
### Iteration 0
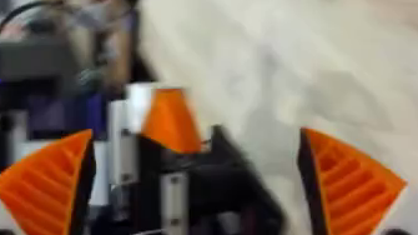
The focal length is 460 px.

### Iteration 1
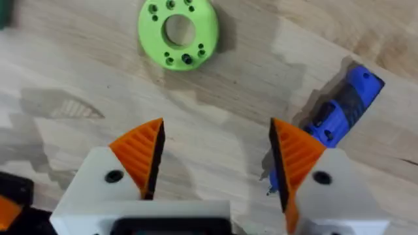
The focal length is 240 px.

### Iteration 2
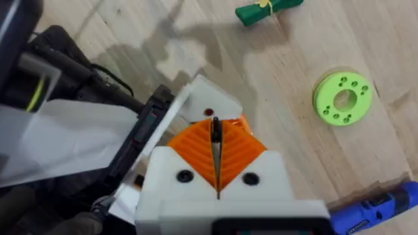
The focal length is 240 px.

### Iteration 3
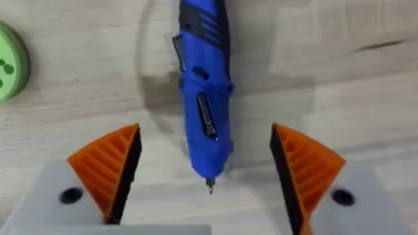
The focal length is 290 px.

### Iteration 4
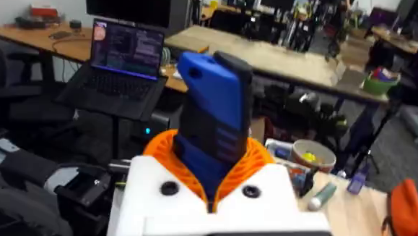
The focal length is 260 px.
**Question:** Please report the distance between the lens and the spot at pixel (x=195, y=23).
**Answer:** Approx. 122.0 inches.

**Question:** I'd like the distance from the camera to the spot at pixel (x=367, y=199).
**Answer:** Approx. 31.9 inches.

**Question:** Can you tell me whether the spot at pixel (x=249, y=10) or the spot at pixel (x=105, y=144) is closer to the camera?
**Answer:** The spot at pixel (x=105, y=144).

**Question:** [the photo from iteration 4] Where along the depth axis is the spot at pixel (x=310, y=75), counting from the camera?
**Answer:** Approx. 82.3 inches.

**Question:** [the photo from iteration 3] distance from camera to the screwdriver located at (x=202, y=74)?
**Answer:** Approx. 11.0 inches.

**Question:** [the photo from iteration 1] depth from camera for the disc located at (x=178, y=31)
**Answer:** Approx. 10.9 inches.

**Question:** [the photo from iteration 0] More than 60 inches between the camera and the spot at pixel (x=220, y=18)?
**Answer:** No.

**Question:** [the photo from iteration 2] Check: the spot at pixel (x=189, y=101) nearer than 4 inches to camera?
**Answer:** No.

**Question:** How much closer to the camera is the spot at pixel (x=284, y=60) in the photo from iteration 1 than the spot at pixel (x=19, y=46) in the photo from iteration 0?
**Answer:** 103.3 inches.

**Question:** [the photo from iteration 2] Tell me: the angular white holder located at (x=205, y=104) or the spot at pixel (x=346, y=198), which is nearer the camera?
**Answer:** The angular white holder located at (x=205, y=104).

